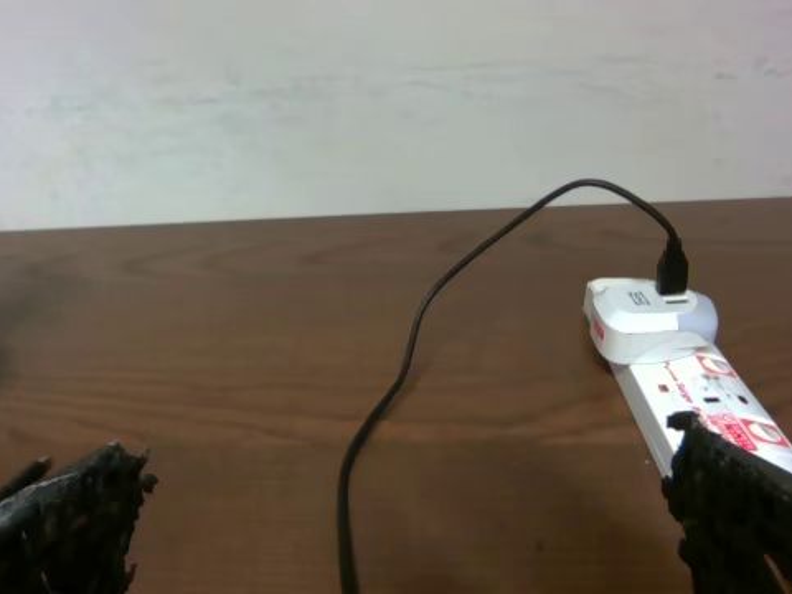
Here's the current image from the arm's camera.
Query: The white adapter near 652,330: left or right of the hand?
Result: right
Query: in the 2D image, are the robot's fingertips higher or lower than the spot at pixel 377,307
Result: lower
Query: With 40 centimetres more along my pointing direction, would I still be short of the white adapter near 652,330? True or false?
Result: false
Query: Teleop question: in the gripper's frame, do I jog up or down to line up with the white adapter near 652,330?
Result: down
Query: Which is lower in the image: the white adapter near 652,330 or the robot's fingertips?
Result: the robot's fingertips
